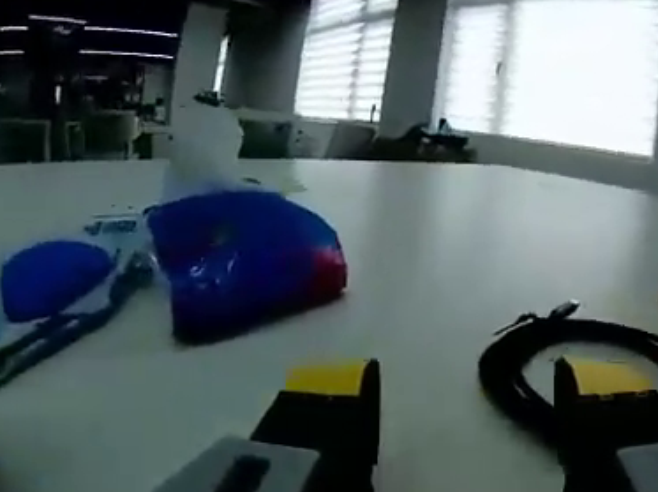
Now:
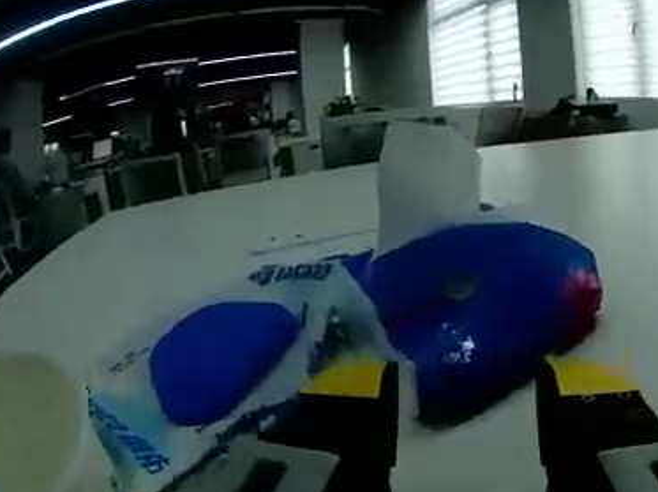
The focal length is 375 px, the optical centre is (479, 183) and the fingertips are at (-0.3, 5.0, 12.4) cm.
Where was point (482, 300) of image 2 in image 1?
[231, 249]
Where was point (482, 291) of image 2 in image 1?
[233, 242]
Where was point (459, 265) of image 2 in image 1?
[221, 220]
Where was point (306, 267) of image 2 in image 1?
[125, 222]
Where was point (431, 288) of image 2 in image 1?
[197, 234]
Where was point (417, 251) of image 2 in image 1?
[191, 204]
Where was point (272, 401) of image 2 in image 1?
[79, 311]
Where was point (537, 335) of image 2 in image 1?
[274, 286]
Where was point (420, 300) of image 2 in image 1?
[187, 243]
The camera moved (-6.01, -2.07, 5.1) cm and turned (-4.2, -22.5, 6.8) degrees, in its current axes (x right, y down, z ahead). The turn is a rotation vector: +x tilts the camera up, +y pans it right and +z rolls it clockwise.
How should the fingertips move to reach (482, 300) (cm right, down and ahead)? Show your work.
In image 1: (231, 249)
Lens distortion: too large to triangulate
Depth ≈ 17.9 cm
Right of the camera ≈ 0.2 cm
Down from the camera ≈ 5.8 cm
Offset = (right, down, depth) - fingertips = (0.2, 5.8, 17.9) - (-0.3, 5.0, 12.4) = (0.5, 0.8, 5.5) cm
Would the fingertips close on that exact spot? no
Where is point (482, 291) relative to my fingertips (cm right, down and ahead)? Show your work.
In image 1: (233, 242)
Lens distortion: too large to triangulate
Depth ≈ 18.3 cm
Right of the camera ≈ 0.2 cm
Down from the camera ≈ 5.5 cm
Offset = (right, down, depth) - fingertips = (0.2, 5.5, 18.3) - (-0.3, 5.0, 12.4) = (0.5, 0.5, 5.9) cm
Would the fingertips close on that exact spot? no
